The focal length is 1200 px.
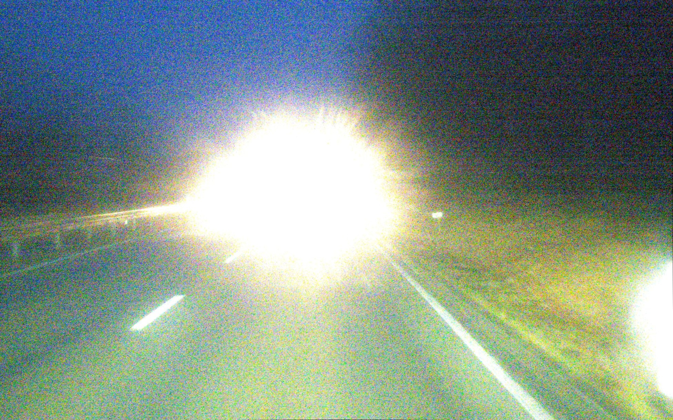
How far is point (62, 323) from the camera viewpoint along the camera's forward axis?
13.5 m

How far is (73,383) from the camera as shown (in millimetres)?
9214

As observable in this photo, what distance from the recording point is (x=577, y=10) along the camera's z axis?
99.0 ft

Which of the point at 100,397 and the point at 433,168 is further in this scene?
the point at 433,168

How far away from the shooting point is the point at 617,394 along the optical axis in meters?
8.62

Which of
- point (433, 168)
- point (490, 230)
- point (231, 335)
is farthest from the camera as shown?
point (433, 168)

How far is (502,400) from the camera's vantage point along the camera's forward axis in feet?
28.7

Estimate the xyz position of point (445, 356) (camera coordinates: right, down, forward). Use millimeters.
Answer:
(990, 1327, 10662)

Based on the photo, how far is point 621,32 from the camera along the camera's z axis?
2765cm

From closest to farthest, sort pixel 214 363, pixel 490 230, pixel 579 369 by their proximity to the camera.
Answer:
pixel 579 369, pixel 214 363, pixel 490 230

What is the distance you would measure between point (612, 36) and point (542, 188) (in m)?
8.39

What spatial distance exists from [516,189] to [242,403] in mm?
32361

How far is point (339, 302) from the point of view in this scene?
16231 mm

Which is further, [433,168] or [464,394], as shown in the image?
[433,168]

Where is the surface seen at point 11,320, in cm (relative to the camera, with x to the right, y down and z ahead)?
(-373, 131, 1386)

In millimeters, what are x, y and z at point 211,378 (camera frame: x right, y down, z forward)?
(-954, 1334, 9305)

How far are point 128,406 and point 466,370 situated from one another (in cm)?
307

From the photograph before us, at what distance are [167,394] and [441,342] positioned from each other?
3970 millimetres

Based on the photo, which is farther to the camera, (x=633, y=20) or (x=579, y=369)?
(x=633, y=20)

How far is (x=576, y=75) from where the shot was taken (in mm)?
32745

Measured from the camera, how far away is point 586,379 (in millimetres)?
8950

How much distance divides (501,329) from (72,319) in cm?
493

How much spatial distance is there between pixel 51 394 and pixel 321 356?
280 cm
